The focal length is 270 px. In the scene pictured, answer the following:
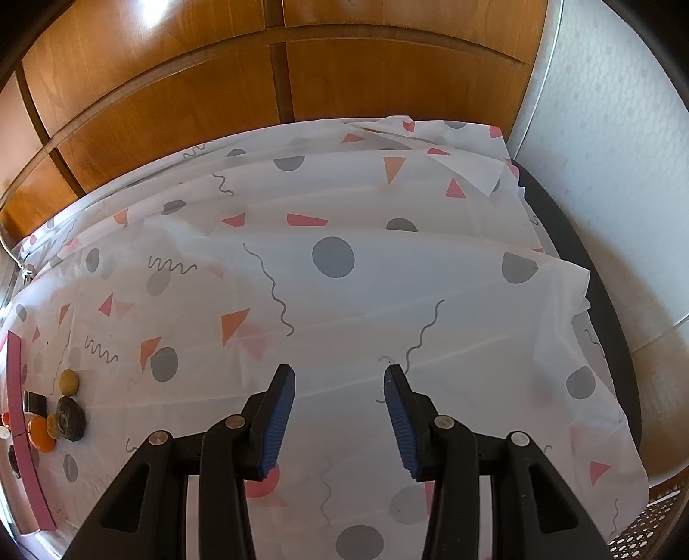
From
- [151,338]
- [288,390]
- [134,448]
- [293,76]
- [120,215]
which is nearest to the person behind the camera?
[288,390]

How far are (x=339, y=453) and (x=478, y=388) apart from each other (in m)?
0.108

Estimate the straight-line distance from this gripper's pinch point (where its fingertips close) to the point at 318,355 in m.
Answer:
0.055

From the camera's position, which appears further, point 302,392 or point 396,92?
point 396,92

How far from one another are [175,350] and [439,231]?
0.257 meters

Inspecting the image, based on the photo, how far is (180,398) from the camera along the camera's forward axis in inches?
6.51

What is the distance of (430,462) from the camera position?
6.2cm

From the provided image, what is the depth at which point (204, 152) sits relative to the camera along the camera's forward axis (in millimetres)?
286

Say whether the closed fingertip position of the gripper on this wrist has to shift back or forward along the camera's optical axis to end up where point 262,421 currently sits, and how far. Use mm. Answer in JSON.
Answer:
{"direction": "back", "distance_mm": 52}

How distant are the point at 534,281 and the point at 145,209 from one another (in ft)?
1.235

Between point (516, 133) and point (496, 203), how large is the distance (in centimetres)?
25.9

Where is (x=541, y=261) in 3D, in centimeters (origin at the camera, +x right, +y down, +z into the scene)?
(14.8, -2.9, 15.1)

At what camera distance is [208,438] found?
0.065 meters

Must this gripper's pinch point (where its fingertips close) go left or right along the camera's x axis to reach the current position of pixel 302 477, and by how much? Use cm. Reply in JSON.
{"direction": "left", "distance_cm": 2.4}

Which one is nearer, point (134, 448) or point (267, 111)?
point (134, 448)

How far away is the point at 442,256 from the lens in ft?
0.559

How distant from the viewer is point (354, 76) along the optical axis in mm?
248

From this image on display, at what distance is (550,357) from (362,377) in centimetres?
15.0

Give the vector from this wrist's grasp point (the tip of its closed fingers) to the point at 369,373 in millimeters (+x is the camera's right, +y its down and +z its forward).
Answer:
(20, 13, 45)

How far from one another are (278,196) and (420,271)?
155 millimetres

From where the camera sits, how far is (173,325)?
0.194m

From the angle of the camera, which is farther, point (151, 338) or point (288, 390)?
point (151, 338)

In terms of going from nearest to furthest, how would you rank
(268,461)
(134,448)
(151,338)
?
(268,461) → (134,448) → (151,338)

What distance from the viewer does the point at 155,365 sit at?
0.177 m

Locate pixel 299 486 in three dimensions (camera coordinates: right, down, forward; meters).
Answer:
(-0.025, 0.121, 0.141)

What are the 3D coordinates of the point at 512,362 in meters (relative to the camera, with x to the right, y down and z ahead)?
(0.136, 0.049, 0.172)

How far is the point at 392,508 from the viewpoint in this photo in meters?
0.132
